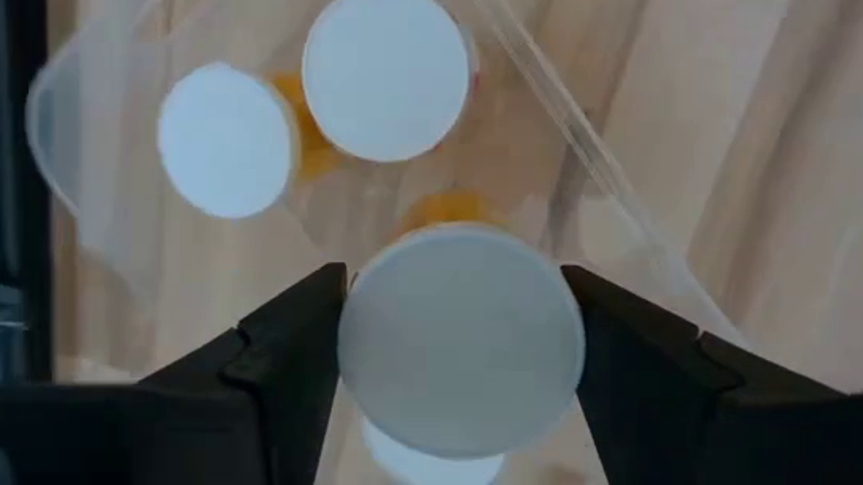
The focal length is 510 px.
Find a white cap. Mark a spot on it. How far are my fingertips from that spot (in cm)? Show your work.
Where the fingertips would meet: at (459, 295), depth ≈ 11.0 cm
White cap: at (384, 57), depth ≈ 12.6 cm
Forward = object depth − fingertip depth = 12.6 − 11.0 = 1.6 cm
Right of the fingertips ≈ -1.7 cm
Down from the fingertips ≈ -5.6 cm
Straight-line distance = √(forward² + right² + down²) = √(1.6² + (-1.7)² + (-5.6)²) = 6.1 cm
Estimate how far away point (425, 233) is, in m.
0.084
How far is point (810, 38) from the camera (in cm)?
16.3
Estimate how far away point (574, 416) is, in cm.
21.9
